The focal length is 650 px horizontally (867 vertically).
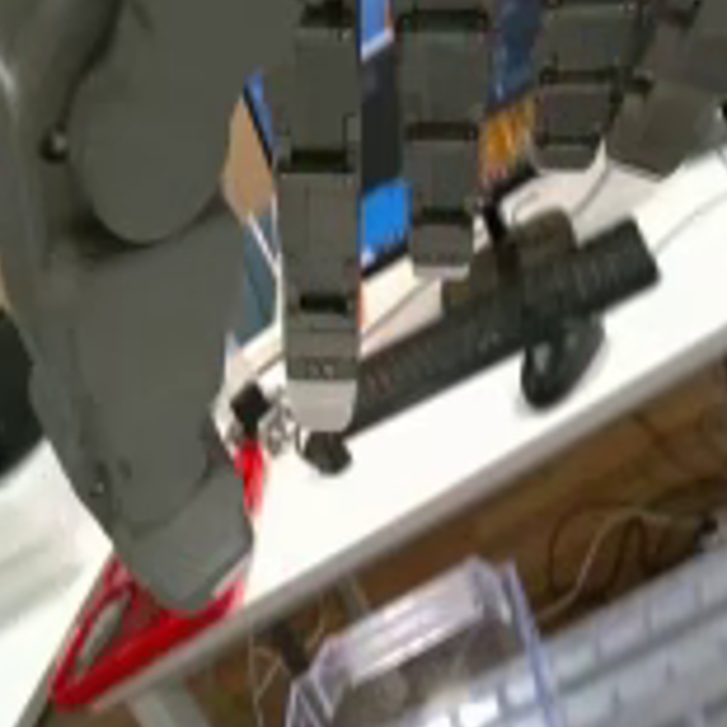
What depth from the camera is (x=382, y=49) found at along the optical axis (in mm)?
904

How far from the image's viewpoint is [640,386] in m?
0.57

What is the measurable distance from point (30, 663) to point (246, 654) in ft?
3.85

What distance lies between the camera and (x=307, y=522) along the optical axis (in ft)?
2.27

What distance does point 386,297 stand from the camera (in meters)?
1.15

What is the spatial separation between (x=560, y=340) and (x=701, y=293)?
0.14 meters

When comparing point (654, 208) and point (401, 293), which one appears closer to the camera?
point (654, 208)

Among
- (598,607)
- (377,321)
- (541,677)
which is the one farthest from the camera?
(598,607)

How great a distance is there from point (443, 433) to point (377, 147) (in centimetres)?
38.5

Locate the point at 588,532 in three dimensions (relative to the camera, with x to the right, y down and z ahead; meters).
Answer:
(0.582, 0.329, 1.616)

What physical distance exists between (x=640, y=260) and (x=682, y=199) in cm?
15.2

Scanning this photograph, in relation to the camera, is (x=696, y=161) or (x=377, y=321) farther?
(x=377, y=321)

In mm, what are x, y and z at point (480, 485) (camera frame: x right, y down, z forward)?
(110, 87, 597)

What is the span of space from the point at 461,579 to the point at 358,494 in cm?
41.1

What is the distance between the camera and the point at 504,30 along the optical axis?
863mm

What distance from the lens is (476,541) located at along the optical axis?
1.82 m

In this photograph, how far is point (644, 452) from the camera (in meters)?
1.70

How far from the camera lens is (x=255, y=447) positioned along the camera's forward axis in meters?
0.87

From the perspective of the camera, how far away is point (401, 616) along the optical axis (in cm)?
28.2

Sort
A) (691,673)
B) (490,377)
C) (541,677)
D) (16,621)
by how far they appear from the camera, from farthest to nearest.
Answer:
(16,621) > (490,377) > (691,673) > (541,677)

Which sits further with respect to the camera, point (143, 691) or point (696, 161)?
point (696, 161)

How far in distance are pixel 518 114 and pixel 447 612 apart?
0.72 meters

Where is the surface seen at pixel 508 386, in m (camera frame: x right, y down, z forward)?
(0.155, 0.019, 0.677)
